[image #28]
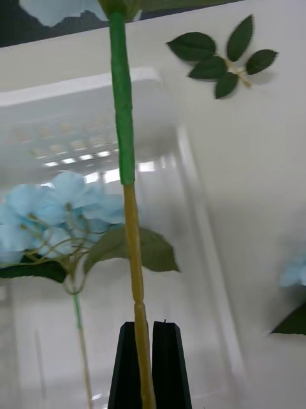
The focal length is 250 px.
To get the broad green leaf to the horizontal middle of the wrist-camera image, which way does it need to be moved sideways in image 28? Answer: left
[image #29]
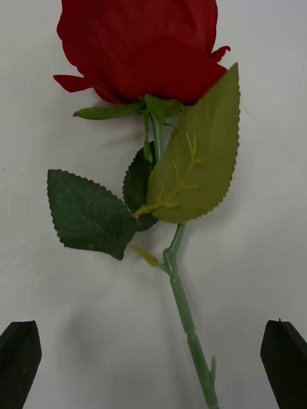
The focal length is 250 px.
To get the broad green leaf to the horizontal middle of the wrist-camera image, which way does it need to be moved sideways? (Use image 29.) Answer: right
